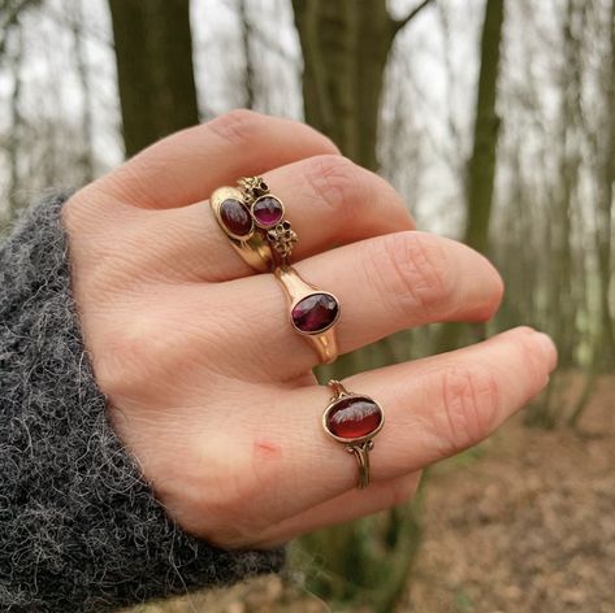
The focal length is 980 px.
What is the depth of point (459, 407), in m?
0.187
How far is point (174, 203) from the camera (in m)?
0.206
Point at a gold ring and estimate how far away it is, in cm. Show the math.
Position in the image: (354, 425)
Opposite edges: (338, 381), (368, 485)
Apparent size = sqrt((368 - 338)^2 + (485 - 381)^2) = 108 px
Physical size: about 2.0 cm
Distance from the camera = focal length * physical size / apparent size = 980 * 2.0 / 108 = 18.1 cm
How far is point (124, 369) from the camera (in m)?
0.186
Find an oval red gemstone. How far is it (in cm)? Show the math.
Position in the image: (354, 417)
Opposite edges: (325, 422), (381, 412)
Apparent size = sqrt((381 - 325)^2 + (422 - 412)^2) = 57 px
Physical size: about 1.0 cm
Distance from the camera = focal length * physical size / apparent size = 980 * 1.0 / 57 = 17.2 cm
